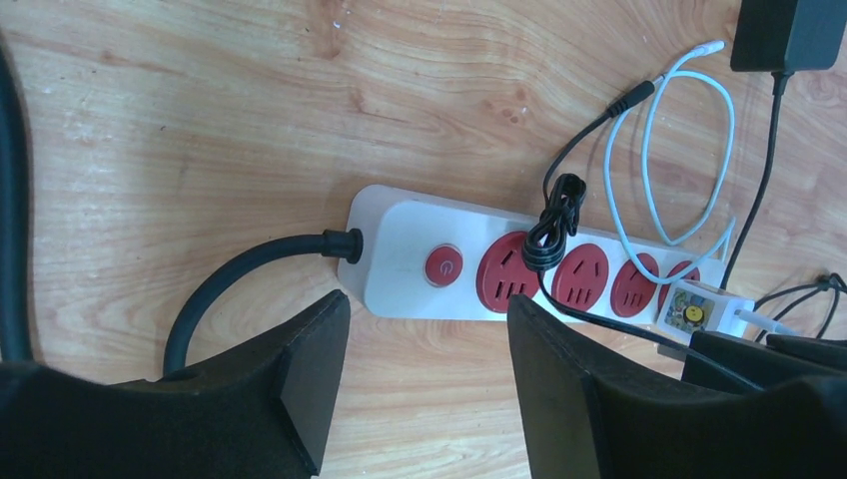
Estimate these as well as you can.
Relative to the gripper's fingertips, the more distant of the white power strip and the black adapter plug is the black adapter plug.
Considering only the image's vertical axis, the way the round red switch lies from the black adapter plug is down.
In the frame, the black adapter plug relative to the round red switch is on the right.
